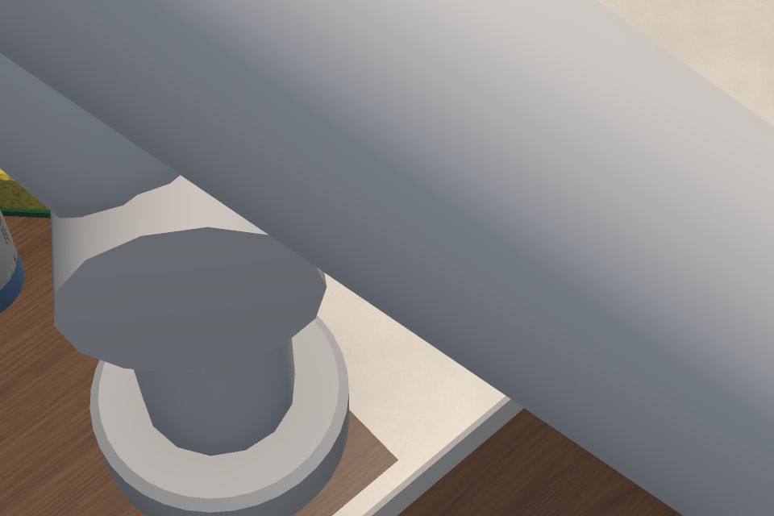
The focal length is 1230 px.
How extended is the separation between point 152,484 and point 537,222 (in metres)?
0.33

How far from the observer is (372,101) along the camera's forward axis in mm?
172

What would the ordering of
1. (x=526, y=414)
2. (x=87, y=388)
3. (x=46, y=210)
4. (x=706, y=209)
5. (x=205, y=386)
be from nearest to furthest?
(x=706, y=209)
(x=205, y=386)
(x=87, y=388)
(x=46, y=210)
(x=526, y=414)

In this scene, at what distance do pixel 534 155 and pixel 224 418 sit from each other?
0.30 metres

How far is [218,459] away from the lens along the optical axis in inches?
18.88

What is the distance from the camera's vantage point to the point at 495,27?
175 mm

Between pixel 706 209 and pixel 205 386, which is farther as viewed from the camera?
pixel 205 386

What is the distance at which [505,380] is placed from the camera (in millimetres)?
196

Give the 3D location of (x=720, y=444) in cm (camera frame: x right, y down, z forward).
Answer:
(5.0, 2.8, 18.3)

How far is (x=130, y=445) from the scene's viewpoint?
482 millimetres

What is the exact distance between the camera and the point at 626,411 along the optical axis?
18.6cm

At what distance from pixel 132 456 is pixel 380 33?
0.34 meters

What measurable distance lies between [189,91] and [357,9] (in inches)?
1.07

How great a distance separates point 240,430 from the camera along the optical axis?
18.38 inches

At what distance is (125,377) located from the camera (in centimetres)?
49.8

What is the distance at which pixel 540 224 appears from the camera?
0.17m

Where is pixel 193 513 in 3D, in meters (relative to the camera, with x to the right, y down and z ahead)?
(-0.074, 0.099, 0.475)

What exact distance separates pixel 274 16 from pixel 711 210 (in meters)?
0.07

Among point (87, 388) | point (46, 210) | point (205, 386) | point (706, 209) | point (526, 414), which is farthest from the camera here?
point (526, 414)

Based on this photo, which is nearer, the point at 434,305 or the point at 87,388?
the point at 434,305

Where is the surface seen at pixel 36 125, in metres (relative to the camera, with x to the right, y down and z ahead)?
(-0.086, -0.033, 0.303)

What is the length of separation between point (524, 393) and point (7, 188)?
41.8 centimetres
